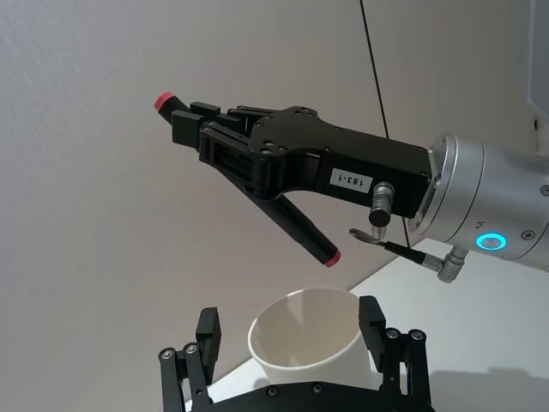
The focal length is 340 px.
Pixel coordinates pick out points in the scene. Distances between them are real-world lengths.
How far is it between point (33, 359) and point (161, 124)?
0.756 ft

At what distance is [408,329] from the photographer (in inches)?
14.34

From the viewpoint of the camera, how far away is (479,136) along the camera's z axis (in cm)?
57.3

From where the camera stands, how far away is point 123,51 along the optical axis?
29.1 centimetres

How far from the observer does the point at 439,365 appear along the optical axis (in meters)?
0.312

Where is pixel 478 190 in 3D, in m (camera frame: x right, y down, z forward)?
(0.094, -0.005, 0.156)

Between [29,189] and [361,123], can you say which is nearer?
[29,189]

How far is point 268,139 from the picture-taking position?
0.555 ft

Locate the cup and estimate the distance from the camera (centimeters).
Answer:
(308,348), 28.1 centimeters

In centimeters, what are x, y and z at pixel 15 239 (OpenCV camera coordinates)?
(-21.0, 3.1, 26.9)

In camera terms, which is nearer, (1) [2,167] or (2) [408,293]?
(1) [2,167]

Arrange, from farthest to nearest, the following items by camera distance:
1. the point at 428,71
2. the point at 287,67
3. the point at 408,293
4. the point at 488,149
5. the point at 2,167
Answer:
the point at 428,71
the point at 408,293
the point at 287,67
the point at 2,167
the point at 488,149

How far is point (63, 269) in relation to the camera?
28.9 cm

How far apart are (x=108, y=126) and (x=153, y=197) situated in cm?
7.4

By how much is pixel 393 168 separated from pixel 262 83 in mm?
237

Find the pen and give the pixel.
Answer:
(296, 228)

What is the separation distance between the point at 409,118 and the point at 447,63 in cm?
11.5

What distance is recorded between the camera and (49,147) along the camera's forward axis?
0.273 metres

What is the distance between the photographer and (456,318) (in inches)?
14.11
